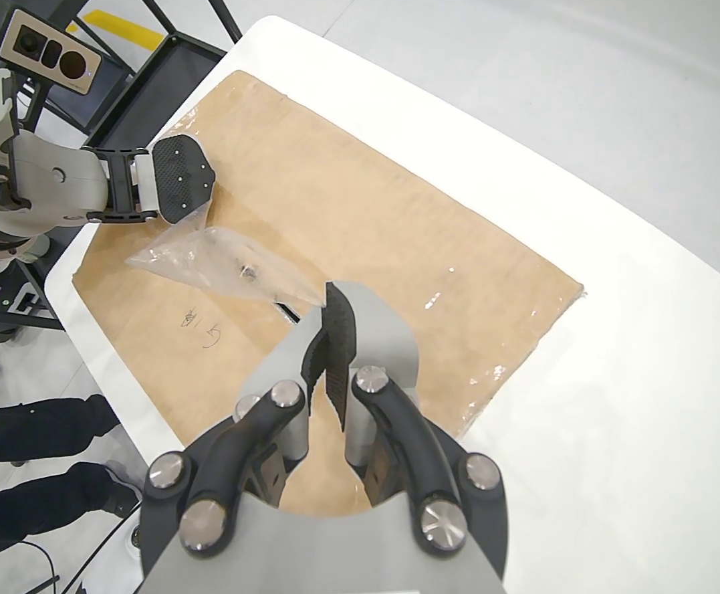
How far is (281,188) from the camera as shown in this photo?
21.5 cm

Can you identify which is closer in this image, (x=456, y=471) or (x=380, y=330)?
(x=456, y=471)

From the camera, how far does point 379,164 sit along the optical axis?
21.1 centimetres

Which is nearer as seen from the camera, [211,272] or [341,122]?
[211,272]

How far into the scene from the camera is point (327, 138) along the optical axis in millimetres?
222

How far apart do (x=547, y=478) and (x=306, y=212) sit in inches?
12.64

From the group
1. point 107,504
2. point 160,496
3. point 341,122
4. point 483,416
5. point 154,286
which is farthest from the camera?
point 107,504

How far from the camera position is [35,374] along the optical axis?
1.139 m

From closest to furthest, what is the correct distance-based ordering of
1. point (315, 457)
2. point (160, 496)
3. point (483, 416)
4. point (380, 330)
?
point (160, 496) < point (380, 330) < point (315, 457) < point (483, 416)

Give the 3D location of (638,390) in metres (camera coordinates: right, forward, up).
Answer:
(0.257, 0.306, -0.088)

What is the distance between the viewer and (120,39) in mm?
1457

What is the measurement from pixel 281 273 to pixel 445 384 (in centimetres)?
11.1

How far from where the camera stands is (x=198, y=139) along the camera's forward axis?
236 mm

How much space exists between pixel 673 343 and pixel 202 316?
1.353 ft

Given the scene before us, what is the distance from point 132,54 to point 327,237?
1986 mm

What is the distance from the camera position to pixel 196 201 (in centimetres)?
20.8

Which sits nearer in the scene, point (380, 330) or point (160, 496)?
point (160, 496)

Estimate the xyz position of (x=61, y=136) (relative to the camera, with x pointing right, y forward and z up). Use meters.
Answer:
(-1.402, 1.346, 0.749)

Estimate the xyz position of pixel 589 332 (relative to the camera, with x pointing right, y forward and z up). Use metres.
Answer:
(0.220, 0.323, -0.037)

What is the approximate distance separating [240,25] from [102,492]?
1782mm

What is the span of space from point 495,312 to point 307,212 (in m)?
0.127

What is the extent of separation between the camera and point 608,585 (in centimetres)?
28.2

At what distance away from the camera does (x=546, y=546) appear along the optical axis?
29.8 cm
